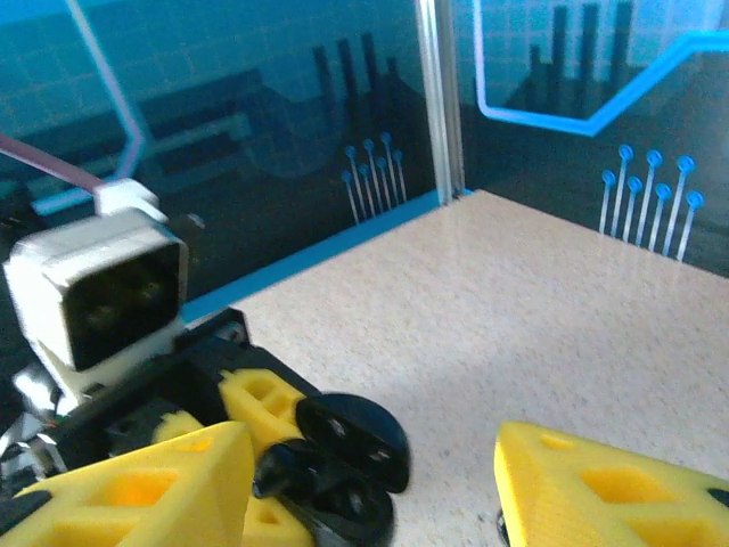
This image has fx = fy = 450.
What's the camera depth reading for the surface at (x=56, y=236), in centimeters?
13.1 centimeters.
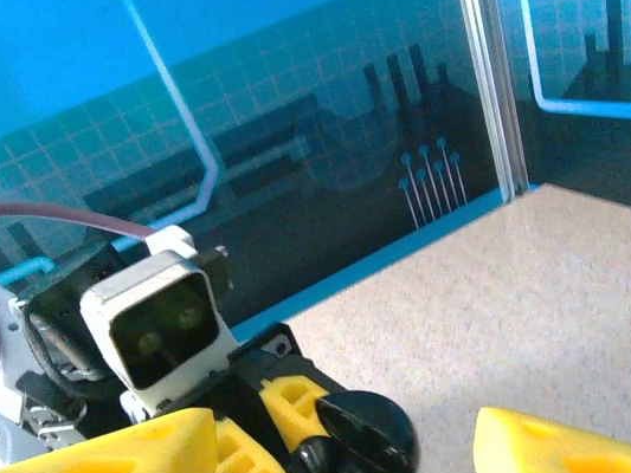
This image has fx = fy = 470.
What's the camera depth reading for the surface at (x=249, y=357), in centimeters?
21.8 centimeters.
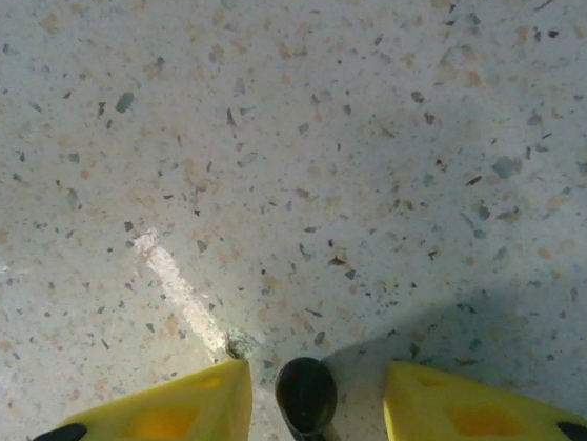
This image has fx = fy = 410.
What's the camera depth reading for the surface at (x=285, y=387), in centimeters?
8.8 centimeters.
